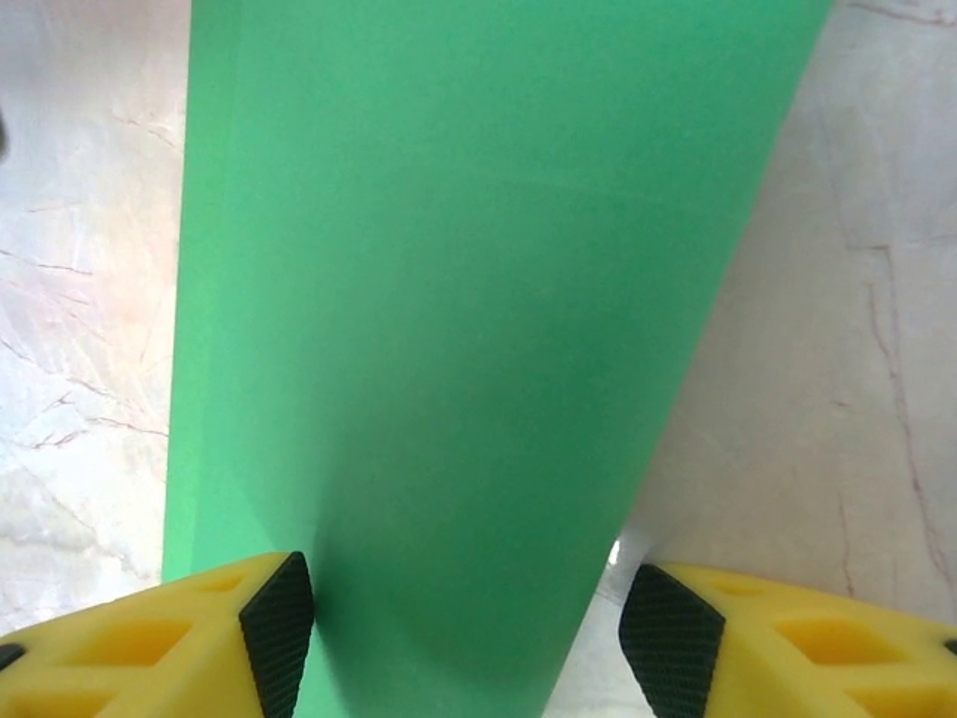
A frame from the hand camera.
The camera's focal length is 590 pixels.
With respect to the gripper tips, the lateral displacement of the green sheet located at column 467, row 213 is 2 mm left.
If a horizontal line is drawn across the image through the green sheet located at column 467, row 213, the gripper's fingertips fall below it.
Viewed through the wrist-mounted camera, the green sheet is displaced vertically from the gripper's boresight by 54 mm up.
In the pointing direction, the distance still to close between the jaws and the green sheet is 18 mm.
